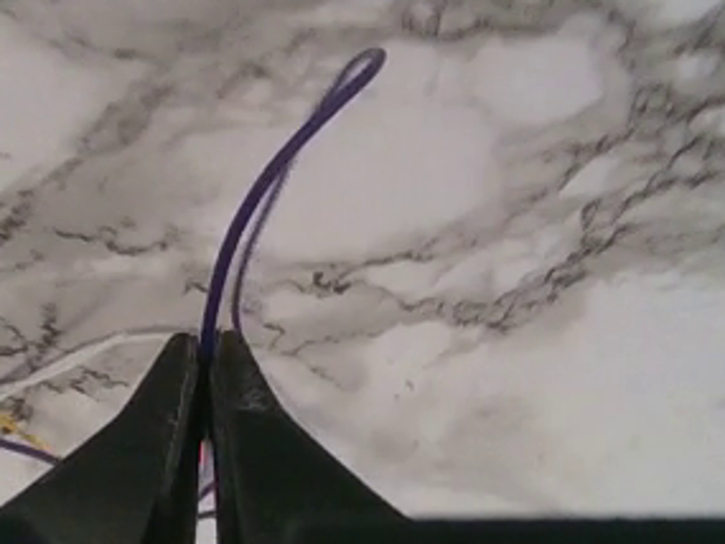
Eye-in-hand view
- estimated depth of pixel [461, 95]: 0.263 m
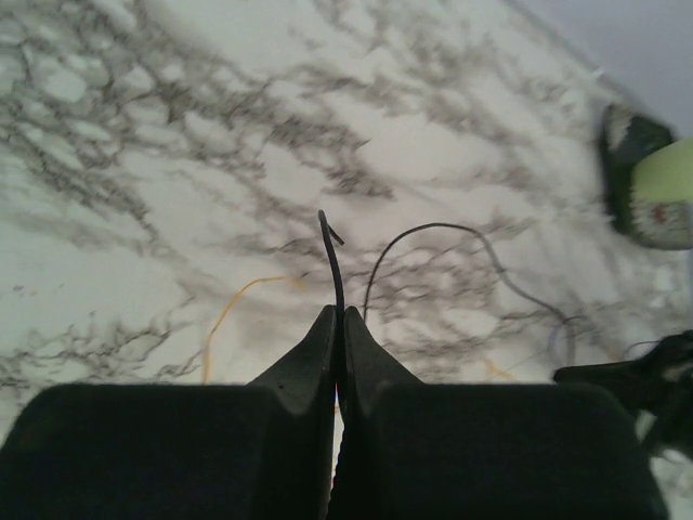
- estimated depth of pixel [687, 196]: 0.549 m
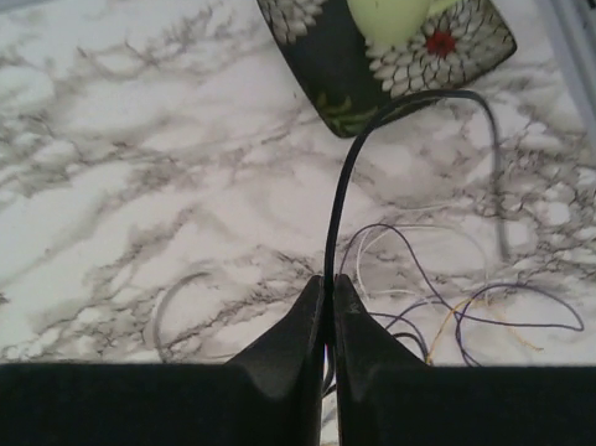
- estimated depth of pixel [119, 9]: 0.532 m
